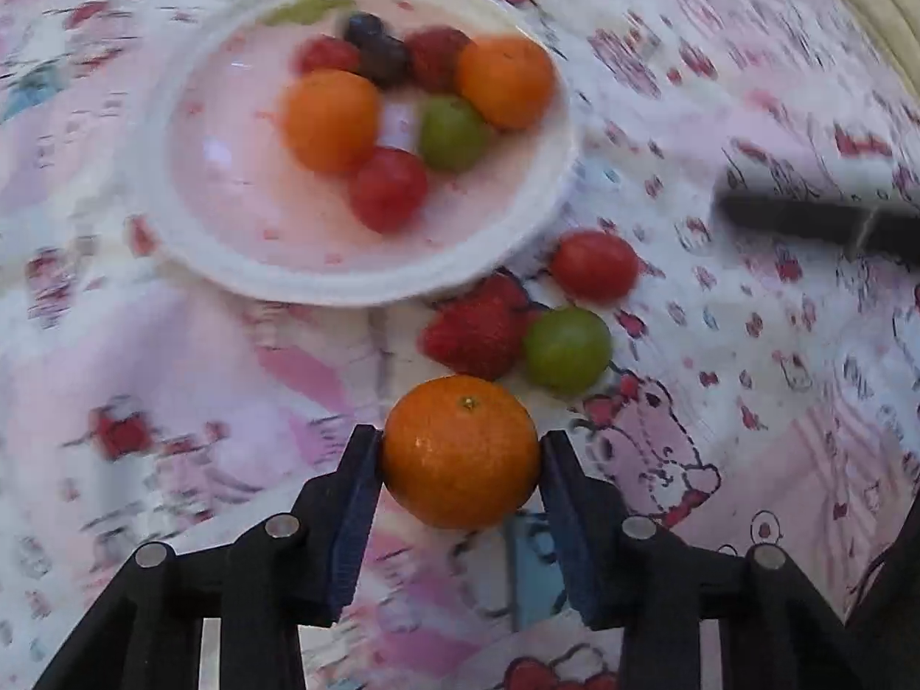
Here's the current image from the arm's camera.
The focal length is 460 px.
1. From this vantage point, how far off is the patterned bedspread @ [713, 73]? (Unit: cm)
About 23.0 cm from the camera.
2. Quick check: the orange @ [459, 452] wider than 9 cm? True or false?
False.
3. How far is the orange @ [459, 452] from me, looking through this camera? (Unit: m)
0.103 m from the camera.
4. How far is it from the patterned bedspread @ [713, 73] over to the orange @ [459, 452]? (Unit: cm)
Roughly 28.7 cm in a straight line.
